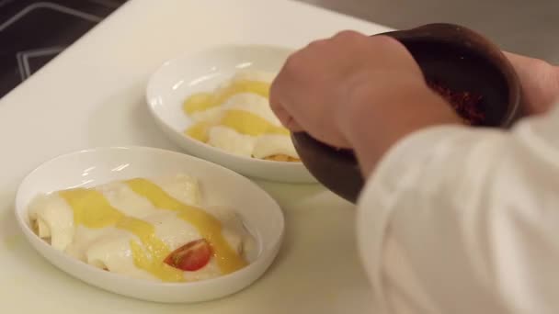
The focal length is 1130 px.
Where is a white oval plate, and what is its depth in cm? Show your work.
Pixel: (154, 167)
Edges: (19, 189), (280, 239)
Span in the image = √((280 - 19)² + (239 - 189)²) = 266 px
Actual span ≈ 20.6 cm
Depth = focal length · actual span / span in the image = 1130 · 20.6 / 266 = 87.5 cm
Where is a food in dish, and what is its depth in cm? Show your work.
Pixel: (144, 229)
Edges: (28, 211), (255, 244)
Span in the image = √((255 - 28)² + (244 - 211)²) = 229 px
Actual span ≈ 16.9 cm
Depth = focal length · actual span / span in the image = 1130 · 16.9 / 229 = 83.4 cm
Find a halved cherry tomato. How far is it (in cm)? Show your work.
Pixel: (190, 255)
Edges: (166, 263), (211, 249)
Span in the image = √((211 - 166)² + (263 - 249)²) = 47 px
Actual span ≈ 3.4 cm
Depth = focal length · actual span / span in the image = 1130 · 3.4 / 47 = 81.7 cm
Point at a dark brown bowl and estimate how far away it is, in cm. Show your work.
Pixel: (444, 68)
Edges: (310, 171), (499, 50)
Span in the image = √((499 - 310)² + (171 - 50)²) = 224 px
Actual span ≈ 16.2 cm
Depth = focal length · actual span / span in the image = 1130 · 16.2 / 224 = 81.7 cm
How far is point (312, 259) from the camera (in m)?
0.846
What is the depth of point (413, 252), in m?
0.615
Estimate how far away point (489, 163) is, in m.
0.598
